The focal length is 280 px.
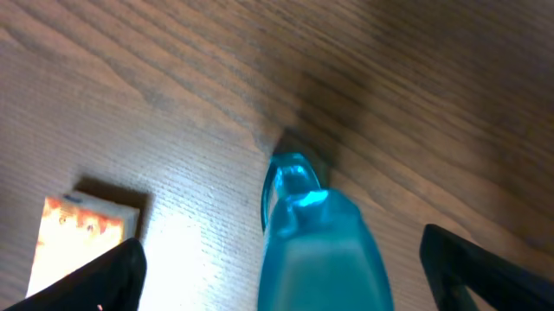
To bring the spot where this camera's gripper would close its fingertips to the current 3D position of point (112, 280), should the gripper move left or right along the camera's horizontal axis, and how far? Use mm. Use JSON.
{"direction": "left", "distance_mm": 44}

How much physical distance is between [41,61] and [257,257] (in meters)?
0.195

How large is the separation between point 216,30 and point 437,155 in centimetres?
17.6

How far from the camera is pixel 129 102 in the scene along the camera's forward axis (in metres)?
0.187

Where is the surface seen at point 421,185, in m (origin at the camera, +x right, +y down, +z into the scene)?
(0.106, 0.023, 0.203)

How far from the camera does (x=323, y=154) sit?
0.647 feet

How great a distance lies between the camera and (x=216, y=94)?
0.189 m

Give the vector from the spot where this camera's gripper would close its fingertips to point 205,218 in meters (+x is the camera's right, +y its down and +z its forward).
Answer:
(-0.049, 0.011, 0.104)

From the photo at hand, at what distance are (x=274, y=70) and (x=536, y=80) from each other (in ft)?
0.608

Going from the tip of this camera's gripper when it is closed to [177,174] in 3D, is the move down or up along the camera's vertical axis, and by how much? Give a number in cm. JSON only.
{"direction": "up", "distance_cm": 2.0}

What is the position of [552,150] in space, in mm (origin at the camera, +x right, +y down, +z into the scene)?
(204, -2, 204)

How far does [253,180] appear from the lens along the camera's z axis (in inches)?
7.76

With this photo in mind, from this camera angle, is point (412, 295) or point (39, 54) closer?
point (39, 54)

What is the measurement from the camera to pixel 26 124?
186 millimetres

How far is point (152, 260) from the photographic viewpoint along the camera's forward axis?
0.660 ft

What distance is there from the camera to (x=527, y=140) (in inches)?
7.97

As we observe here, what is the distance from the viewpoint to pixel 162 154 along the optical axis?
19.2 cm

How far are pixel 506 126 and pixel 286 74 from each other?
0.163 m

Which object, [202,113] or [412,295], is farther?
[412,295]

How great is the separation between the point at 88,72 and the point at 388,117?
0.204 meters

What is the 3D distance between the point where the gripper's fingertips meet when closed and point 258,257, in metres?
0.117

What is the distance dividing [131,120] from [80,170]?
50 millimetres

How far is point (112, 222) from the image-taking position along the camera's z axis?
0.560 feet

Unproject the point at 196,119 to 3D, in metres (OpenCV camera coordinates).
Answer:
(-0.052, -0.023, 0.190)

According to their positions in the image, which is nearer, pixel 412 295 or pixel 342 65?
pixel 342 65
